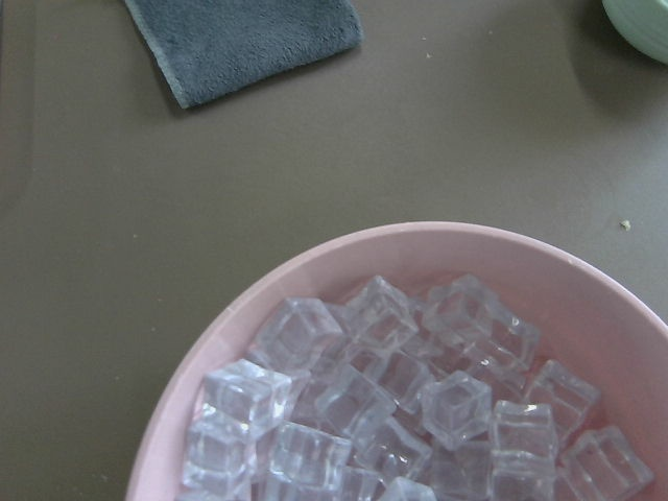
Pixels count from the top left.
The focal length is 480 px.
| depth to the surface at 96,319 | 26 centimeters |
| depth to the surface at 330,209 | 28 centimeters |
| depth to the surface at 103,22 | 31 centimeters |
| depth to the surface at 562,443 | 20 centimeters |
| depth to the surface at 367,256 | 18 centimeters |
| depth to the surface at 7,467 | 23 centimeters |
